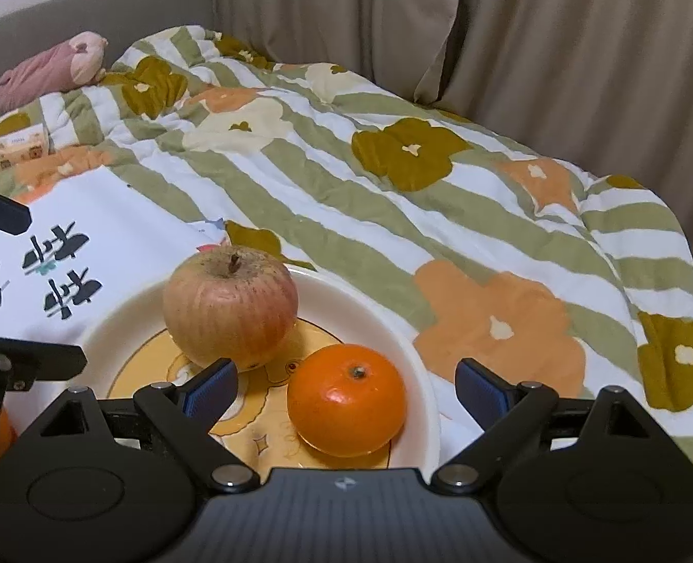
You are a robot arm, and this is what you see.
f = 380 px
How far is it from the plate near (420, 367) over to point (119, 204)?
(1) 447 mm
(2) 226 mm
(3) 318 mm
3
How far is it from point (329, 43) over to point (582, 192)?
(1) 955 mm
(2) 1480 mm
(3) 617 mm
1
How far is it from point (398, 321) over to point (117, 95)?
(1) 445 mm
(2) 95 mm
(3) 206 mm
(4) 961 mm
4
